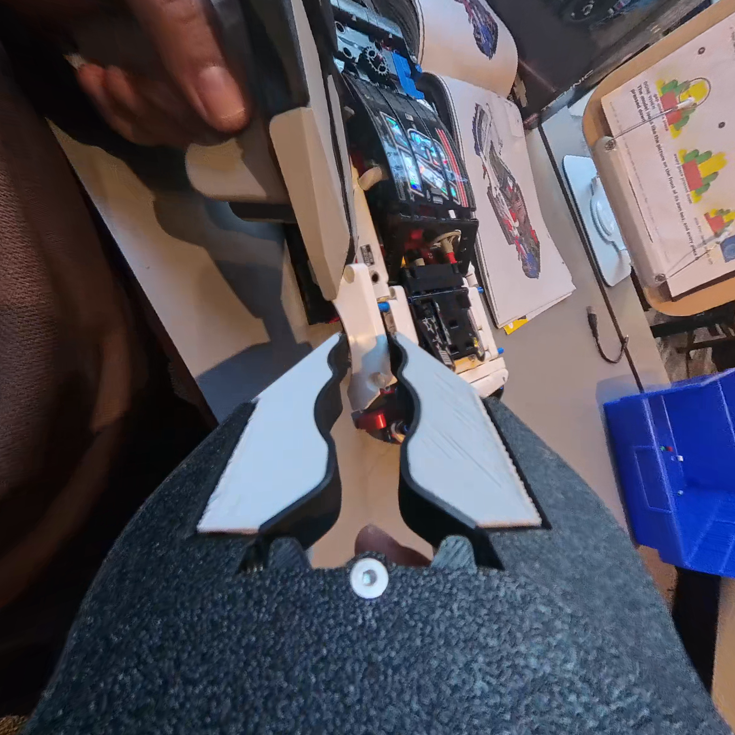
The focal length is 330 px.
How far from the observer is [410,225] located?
0.183m

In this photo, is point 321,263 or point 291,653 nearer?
point 291,653

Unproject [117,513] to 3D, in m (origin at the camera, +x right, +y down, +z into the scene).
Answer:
(-0.145, 0.085, 0.191)

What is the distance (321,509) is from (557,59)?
0.550 meters

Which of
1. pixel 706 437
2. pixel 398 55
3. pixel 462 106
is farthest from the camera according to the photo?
pixel 706 437

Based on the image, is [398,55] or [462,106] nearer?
[398,55]

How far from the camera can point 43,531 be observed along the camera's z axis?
137 mm

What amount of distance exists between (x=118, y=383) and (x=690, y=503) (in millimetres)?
749

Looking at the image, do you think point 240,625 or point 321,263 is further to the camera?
point 321,263

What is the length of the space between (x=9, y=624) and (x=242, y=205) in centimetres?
23.4

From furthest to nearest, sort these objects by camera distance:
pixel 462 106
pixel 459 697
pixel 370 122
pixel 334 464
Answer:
1. pixel 462 106
2. pixel 370 122
3. pixel 334 464
4. pixel 459 697

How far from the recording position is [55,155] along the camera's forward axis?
14.1 cm

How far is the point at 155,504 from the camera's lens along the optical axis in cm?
6.7

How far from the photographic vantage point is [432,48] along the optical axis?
30.5cm

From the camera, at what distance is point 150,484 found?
205mm

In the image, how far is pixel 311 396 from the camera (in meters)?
0.097

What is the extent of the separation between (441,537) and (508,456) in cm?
2.5

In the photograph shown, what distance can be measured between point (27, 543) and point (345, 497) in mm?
141

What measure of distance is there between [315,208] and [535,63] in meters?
0.473

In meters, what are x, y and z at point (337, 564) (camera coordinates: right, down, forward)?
(-0.017, 0.116, 0.191)

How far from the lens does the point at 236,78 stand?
0.372ft

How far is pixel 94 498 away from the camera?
15.9 centimetres

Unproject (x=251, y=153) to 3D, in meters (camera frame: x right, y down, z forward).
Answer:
(-0.044, -0.081, 0.125)
